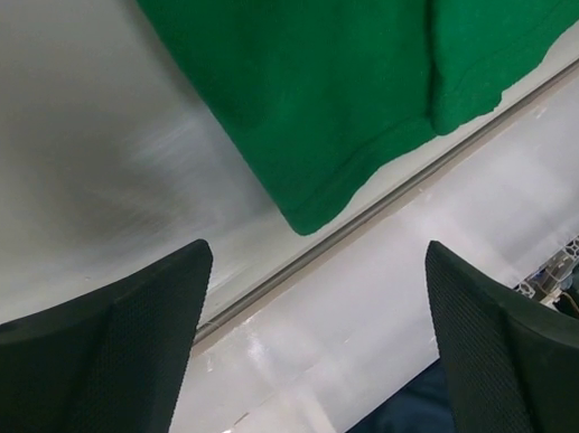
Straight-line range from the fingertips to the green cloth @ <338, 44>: 7 cm.
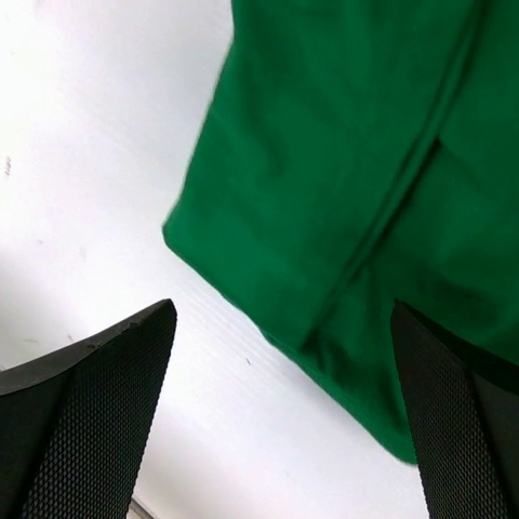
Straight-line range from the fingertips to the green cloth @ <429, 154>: 8 cm.
